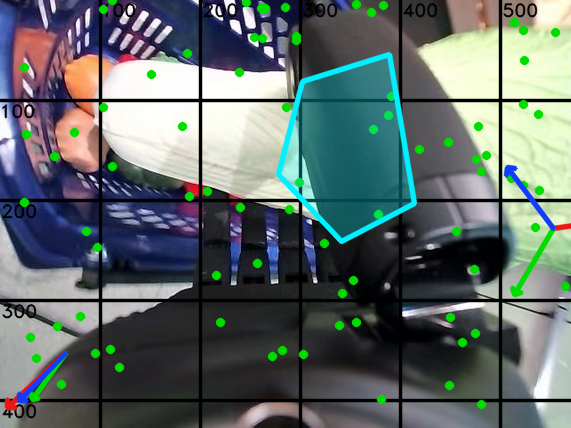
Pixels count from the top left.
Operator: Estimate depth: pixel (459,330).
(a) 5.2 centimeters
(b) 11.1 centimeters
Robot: a
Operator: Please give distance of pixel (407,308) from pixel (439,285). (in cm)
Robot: 0.8 centimeters
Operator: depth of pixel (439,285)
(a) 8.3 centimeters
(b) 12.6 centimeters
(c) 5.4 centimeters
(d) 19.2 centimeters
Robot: c
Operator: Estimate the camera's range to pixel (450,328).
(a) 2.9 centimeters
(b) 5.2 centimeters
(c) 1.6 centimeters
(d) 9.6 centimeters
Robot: b
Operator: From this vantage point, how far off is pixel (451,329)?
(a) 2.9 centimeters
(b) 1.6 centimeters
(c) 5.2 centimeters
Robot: c
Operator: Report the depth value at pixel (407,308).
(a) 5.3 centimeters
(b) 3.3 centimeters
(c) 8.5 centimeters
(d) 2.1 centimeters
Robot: a
